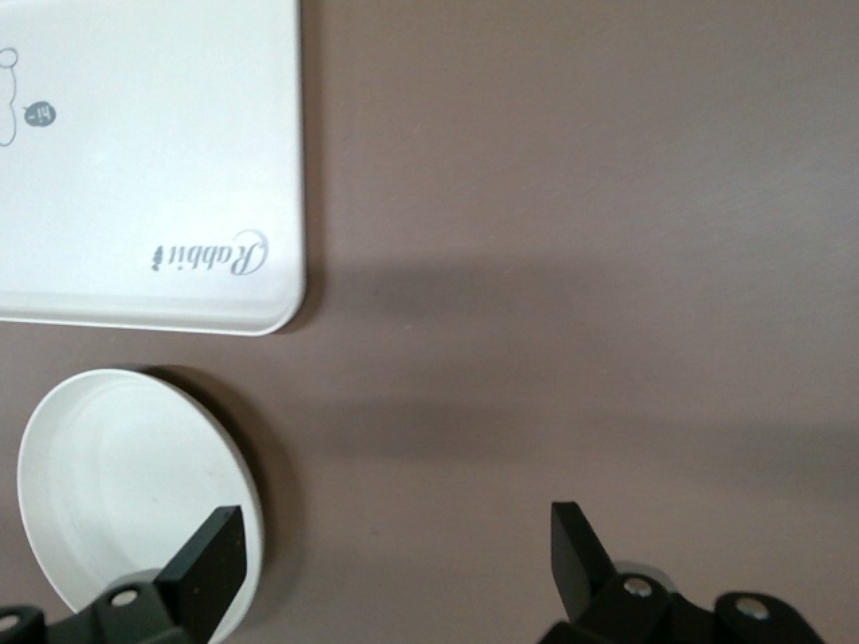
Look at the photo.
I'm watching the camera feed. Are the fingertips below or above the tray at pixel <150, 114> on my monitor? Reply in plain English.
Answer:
In the picture, the fingertips are below the tray at pixel <150, 114>.
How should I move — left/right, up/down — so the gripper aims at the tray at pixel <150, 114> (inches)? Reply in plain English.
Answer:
Relative to where the gripper currently aims, the tray at pixel <150, 114> lies 6.3 in to the left and 6.6 in up.
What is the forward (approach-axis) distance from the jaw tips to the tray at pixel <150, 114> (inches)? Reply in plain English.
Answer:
Along the tool axis, the tray at pixel <150, 114> sits beyond the tool tip by 6.8 in.
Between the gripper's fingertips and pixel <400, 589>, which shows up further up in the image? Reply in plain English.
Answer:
The gripper's fingertips are further up in the image.
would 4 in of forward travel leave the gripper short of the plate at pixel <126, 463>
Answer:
yes
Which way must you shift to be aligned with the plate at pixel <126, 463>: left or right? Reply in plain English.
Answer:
To reach the plate at pixel <126, 463>, the hand has to go left.
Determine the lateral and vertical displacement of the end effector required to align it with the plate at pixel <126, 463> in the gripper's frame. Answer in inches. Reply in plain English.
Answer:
The alignment correction needed for the plate at pixel <126, 463> in the gripper frame is 7.9 in to the left and 2.4 in down.
